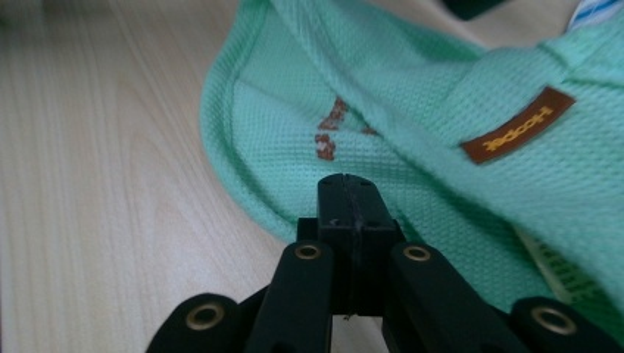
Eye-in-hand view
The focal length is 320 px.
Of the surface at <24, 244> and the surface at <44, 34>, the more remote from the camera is the surface at <44, 34>.
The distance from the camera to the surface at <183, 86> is 16.3 cm.
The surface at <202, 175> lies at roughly 13.6 cm from the camera.
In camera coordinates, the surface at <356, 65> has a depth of 12.2 cm.
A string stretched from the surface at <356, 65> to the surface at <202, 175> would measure 7.8 cm.
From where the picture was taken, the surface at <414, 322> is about 5.5 cm away.
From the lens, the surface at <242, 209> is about 11.7 cm away.
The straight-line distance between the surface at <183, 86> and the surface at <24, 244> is 9.8 cm.
